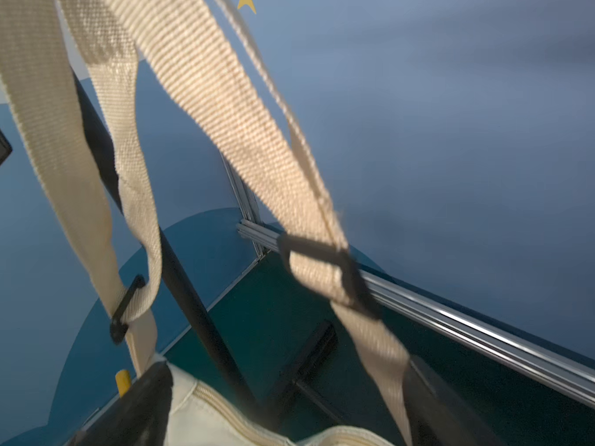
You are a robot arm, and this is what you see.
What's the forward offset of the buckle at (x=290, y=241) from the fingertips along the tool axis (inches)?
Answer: The buckle at (x=290, y=241) is 1.3 inches ahead.
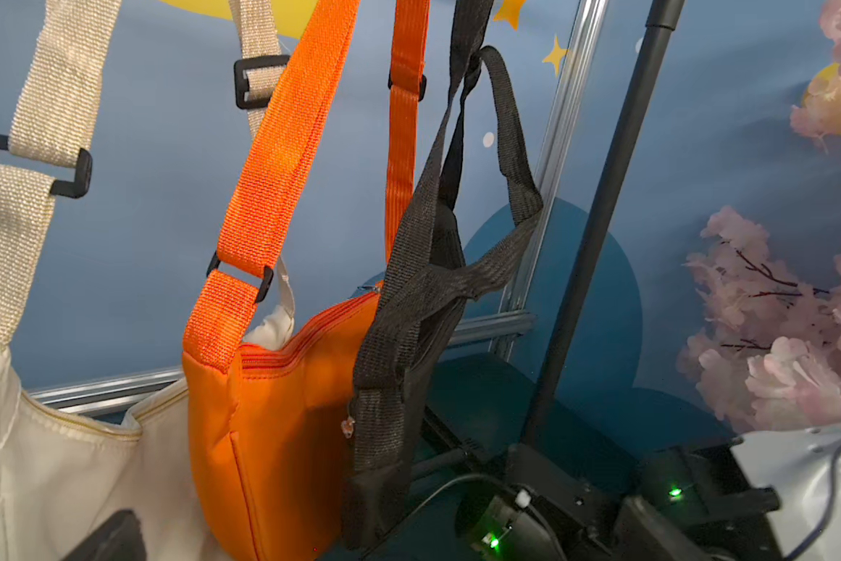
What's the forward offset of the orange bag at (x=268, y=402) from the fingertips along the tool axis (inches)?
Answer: The orange bag at (x=268, y=402) is 5.2 inches ahead.
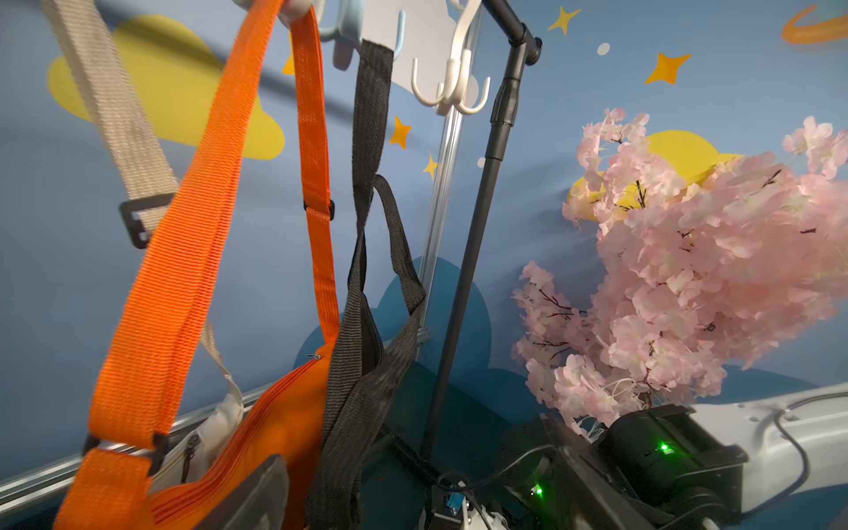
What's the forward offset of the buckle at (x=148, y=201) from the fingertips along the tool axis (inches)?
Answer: The buckle at (x=148, y=201) is 4.6 inches ahead.
